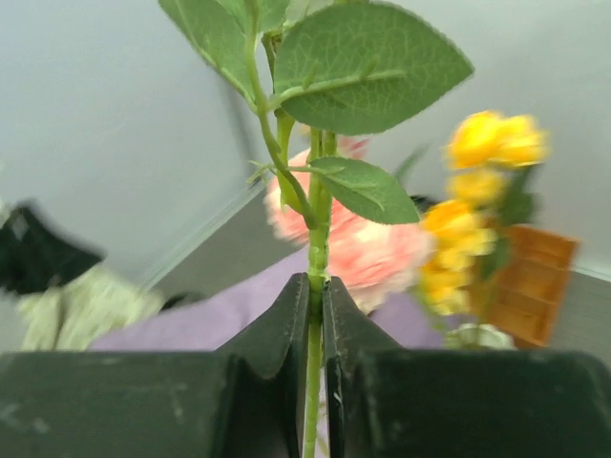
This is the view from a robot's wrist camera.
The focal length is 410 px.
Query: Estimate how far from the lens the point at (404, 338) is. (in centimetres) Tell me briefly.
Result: About 62.7 centimetres.
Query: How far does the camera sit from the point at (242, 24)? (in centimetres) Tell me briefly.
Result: 9.8 centimetres from the camera.
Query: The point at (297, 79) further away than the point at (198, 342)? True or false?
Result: False
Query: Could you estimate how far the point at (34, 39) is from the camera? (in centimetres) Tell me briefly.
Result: Roughly 68.6 centimetres.
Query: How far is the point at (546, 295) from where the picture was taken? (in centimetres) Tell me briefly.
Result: Roughly 68.7 centimetres from the viewpoint.
